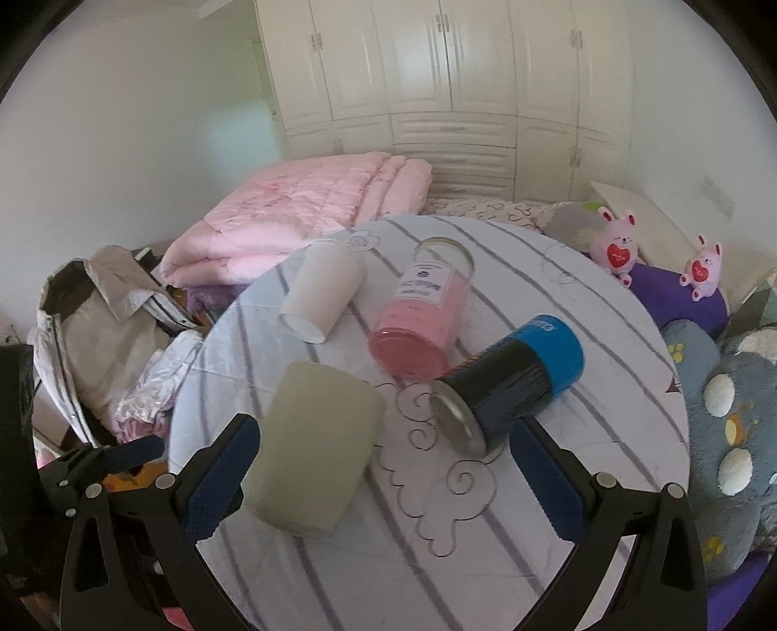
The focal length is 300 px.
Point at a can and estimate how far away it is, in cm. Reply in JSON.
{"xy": [514, 380], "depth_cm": 17.5}
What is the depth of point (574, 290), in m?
0.299
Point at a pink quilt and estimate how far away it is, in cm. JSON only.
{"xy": [290, 205], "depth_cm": 98.5}
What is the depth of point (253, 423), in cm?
10.4
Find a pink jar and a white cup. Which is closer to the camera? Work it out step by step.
Pink jar: pixel (416, 331), depth: about 21.3 cm
White cup: pixel (333, 270), depth: about 28.9 cm
Comparison: 21.3 < 28.9
Closer: pink jar
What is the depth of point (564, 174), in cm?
145.4
